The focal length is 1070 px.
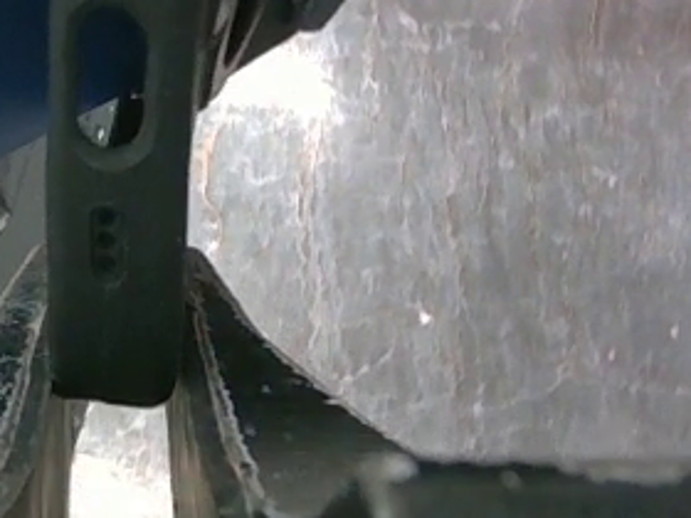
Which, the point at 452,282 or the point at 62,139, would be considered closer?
the point at 62,139

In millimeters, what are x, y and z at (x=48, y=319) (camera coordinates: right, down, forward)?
(-30, 6, 105)

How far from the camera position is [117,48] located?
9.5cm

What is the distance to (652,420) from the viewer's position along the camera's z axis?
1.501 ft

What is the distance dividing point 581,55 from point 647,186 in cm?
6.1

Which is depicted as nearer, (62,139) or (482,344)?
(62,139)

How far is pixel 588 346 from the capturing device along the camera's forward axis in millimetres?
460

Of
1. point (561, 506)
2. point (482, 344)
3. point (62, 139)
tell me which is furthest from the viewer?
point (482, 344)

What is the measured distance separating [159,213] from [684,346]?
39.2 centimetres

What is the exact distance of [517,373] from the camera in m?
0.459

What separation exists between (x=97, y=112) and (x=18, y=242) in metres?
0.381

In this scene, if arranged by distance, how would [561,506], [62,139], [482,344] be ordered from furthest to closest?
1. [482,344]
2. [62,139]
3. [561,506]

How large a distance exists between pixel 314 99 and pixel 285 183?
4.0 centimetres

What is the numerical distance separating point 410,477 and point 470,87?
0.444 m

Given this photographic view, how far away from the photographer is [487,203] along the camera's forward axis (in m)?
0.466

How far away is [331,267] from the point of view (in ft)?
1.517

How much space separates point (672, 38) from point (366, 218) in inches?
5.85

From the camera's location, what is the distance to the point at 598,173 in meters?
0.467

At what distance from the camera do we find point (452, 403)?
0.457 metres

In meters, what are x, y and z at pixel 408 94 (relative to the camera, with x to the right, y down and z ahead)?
(0.026, -0.072, 0.470)

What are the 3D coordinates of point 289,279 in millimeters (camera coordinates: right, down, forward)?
(-25, 9, 462)

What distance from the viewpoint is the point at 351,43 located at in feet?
1.550
